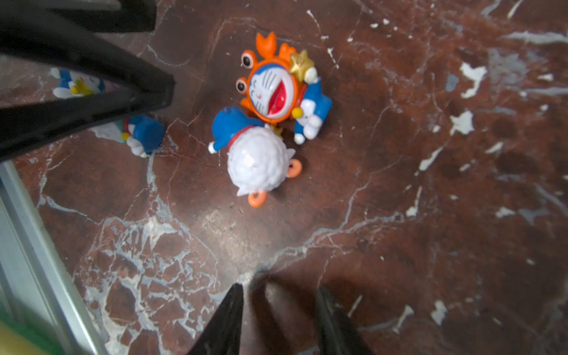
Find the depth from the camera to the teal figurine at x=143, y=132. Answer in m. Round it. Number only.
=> 0.12
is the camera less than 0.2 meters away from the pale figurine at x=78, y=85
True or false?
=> True
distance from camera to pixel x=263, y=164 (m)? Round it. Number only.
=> 0.09
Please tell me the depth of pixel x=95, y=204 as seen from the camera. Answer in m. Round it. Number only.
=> 0.14
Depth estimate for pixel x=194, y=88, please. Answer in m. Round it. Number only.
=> 0.13
